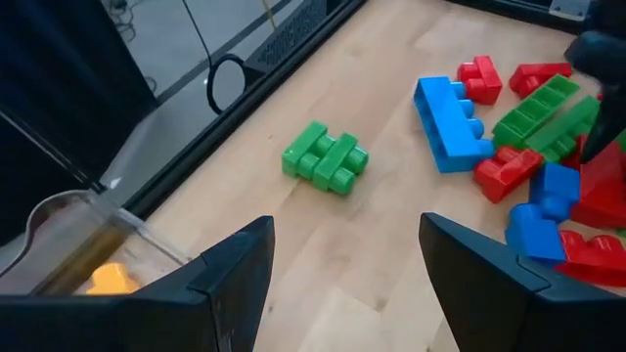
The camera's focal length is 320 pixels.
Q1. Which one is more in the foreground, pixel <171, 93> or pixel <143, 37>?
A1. pixel <171, 93>

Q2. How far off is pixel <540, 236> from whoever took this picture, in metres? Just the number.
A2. 0.28

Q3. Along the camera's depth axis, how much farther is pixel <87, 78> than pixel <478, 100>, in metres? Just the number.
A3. 0.83

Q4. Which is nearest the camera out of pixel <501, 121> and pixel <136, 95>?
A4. pixel <501, 121>

